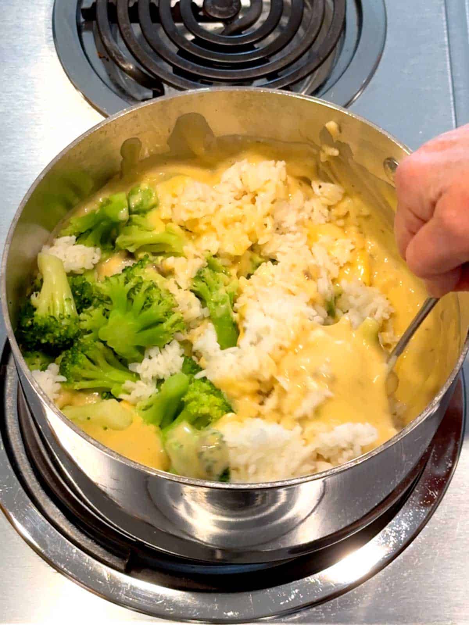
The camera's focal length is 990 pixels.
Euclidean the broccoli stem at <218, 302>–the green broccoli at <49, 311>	3.3 in.
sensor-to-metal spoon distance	18.9 in.
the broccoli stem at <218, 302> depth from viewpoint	19.6 in.
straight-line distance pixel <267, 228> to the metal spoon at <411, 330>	3.8 in.
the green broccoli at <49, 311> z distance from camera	19.0 in.
